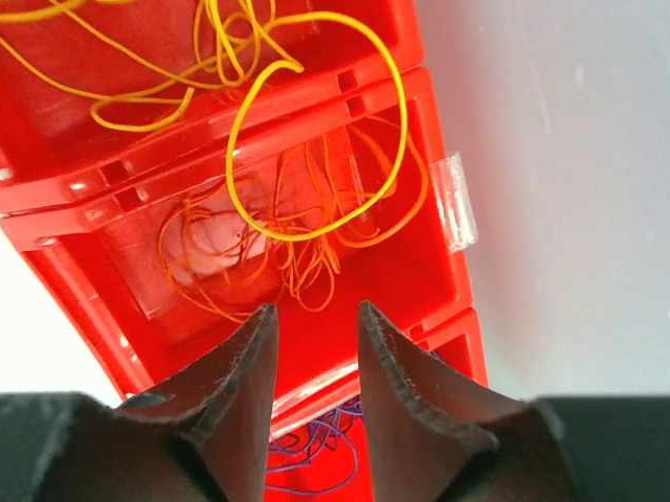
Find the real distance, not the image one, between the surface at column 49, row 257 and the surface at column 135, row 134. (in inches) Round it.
3 inches.
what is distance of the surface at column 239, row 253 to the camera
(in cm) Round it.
25 centimetres.
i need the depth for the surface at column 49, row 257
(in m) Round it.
0.18 metres.
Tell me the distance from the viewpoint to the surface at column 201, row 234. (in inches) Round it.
9 inches.
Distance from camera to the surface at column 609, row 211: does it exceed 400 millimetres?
No.
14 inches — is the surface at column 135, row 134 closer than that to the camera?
Yes.
